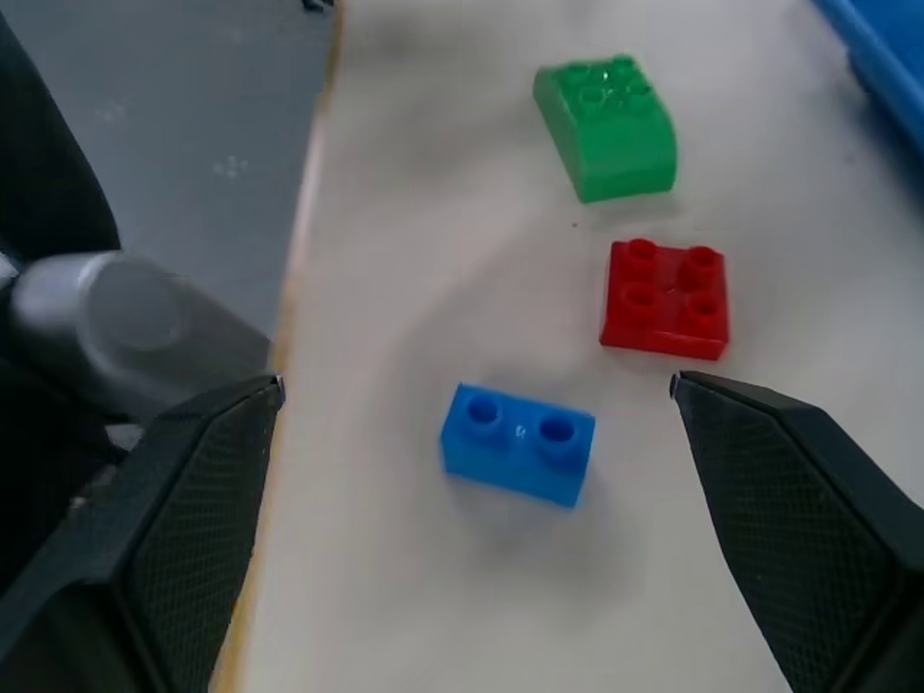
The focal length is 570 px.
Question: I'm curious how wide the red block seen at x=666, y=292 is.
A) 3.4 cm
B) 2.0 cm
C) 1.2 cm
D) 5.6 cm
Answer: A

